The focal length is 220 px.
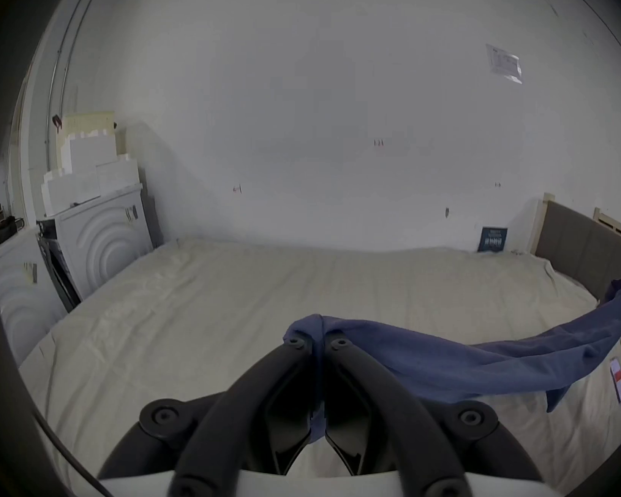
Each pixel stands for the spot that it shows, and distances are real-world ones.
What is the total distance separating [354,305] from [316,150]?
0.62m

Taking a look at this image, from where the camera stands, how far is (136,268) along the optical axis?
75.6cm

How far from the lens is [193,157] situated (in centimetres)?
93.0

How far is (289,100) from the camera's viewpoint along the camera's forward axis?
0.75 meters

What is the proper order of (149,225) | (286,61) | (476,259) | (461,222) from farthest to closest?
1. (149,225)
2. (461,222)
3. (476,259)
4. (286,61)

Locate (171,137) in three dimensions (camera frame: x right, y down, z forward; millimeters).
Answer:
(-758, -580, 901)

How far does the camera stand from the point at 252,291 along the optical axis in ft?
2.13

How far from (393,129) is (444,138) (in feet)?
0.75

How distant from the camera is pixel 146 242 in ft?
3.33

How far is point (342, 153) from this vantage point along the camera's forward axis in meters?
0.82

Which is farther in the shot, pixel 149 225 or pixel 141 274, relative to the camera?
pixel 149 225

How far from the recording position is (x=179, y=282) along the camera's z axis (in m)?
0.68

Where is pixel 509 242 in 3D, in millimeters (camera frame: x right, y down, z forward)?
(1052, -10, 812)

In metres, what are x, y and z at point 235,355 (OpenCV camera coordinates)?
(-0.167, 0.238, 0.423)

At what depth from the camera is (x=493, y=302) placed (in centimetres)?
50.0

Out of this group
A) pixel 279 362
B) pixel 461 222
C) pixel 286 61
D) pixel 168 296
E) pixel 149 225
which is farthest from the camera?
pixel 149 225

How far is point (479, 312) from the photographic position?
1.565 ft

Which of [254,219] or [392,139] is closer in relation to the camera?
[392,139]

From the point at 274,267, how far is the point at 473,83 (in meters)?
1.17

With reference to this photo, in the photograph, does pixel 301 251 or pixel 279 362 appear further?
pixel 301 251

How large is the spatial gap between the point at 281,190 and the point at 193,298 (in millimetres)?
576

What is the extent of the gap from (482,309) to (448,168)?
23.55 inches

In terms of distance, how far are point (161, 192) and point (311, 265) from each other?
3.255ft
